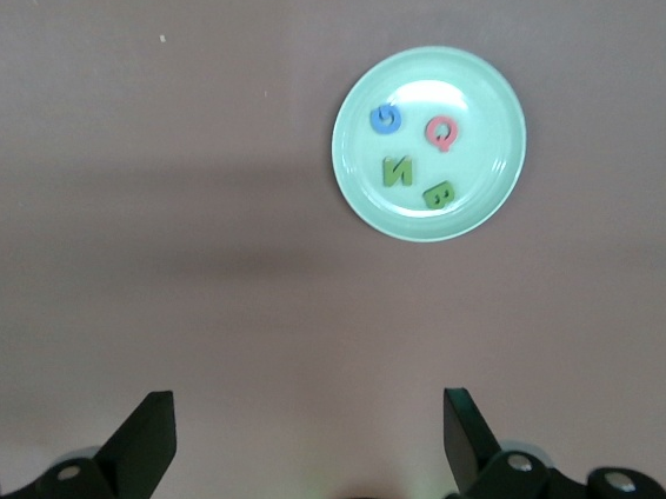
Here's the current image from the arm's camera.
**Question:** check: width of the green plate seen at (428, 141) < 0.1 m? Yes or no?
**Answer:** no

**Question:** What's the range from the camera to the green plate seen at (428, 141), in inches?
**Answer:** Measured from the camera, the green plate seen at (428, 141) is 19.1 in away.

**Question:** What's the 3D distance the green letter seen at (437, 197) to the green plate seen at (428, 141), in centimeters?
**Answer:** Measured in 3D, the distance from the green letter seen at (437, 197) to the green plate seen at (428, 141) is 6.1 cm.

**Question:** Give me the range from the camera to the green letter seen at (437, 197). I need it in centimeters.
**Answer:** The distance between the lens and the green letter seen at (437, 197) is 50.0 cm.

